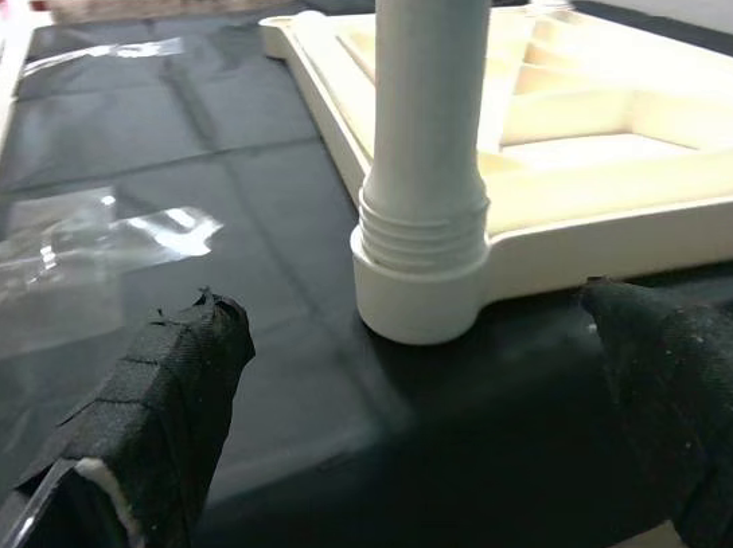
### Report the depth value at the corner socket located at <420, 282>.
20.8 centimetres.

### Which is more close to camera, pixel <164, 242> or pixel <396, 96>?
Pixel <396, 96>.

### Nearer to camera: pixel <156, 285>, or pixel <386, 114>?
Pixel <386, 114>.

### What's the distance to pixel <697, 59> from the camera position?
42.0 centimetres.

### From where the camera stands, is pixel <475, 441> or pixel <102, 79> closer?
Pixel <475, 441>.

